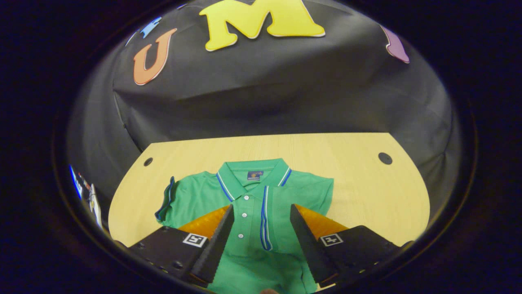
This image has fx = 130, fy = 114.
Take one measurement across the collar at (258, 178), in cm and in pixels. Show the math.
Real size ≈ 15.6 cm
Opposite edges: (219, 182), (288, 176)
Apparent size = sqrt((288 - 219)^2 + (182 - 176)^2) = 69 px
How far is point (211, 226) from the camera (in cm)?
8.8
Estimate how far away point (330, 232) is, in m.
0.07
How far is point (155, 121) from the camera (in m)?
0.47
